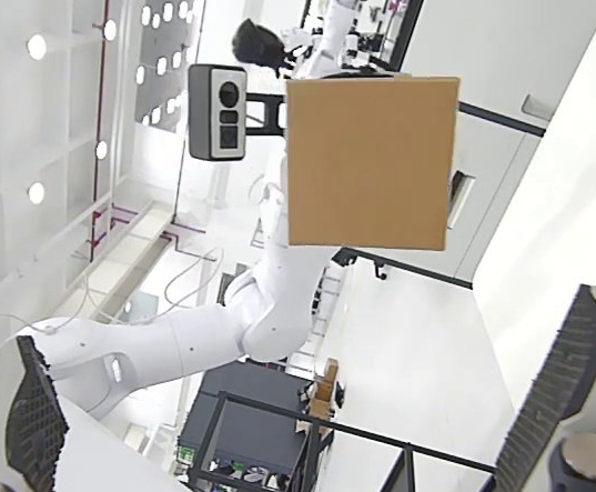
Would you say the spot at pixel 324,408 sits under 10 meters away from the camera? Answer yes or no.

Yes.

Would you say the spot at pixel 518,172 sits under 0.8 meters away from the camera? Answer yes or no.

No.

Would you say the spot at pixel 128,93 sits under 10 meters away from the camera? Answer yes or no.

Yes.

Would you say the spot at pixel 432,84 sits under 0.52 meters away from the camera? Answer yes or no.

Yes.

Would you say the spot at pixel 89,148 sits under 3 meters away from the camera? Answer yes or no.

No.

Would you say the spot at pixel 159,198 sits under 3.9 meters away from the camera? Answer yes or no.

No.

